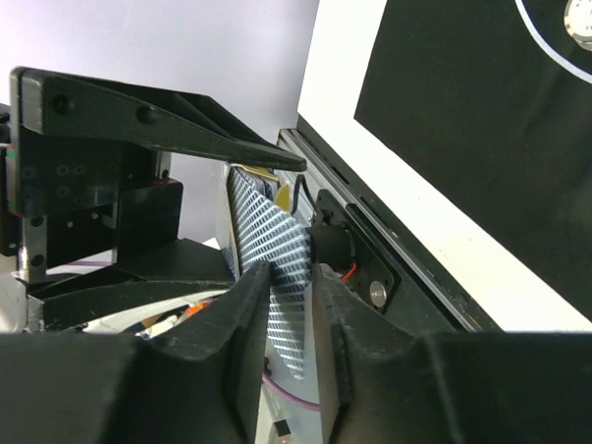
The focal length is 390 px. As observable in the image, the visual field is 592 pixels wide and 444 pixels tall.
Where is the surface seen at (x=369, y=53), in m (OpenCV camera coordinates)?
(0.087, -0.200, 0.456)

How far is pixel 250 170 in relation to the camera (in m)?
0.17

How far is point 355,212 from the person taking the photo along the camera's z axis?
1.641 ft

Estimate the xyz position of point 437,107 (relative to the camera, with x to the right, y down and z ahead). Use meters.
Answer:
(0.134, -0.108, 0.363)

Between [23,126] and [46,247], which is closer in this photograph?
[23,126]

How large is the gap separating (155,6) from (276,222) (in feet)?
1.71

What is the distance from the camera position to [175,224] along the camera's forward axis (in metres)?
0.25

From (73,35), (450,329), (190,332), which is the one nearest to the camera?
(190,332)

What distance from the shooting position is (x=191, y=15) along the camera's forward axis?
55.0cm

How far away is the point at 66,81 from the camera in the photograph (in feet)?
0.48

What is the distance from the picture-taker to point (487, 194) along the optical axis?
319 mm

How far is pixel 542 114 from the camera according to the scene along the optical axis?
271mm

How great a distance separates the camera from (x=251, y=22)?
58.2cm

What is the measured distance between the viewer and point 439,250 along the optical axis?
37.4cm

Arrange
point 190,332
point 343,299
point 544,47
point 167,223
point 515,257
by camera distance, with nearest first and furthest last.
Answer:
point 190,332 < point 343,299 < point 167,223 < point 544,47 < point 515,257

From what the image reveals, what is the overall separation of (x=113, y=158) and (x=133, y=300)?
73mm

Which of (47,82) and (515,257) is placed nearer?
(47,82)

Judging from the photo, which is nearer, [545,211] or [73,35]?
[545,211]

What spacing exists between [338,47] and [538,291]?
38.9cm

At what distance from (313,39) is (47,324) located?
0.54 meters

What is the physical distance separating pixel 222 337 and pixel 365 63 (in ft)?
1.49

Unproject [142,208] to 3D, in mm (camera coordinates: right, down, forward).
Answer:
(-88, -8, 222)

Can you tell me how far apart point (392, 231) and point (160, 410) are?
0.42 meters
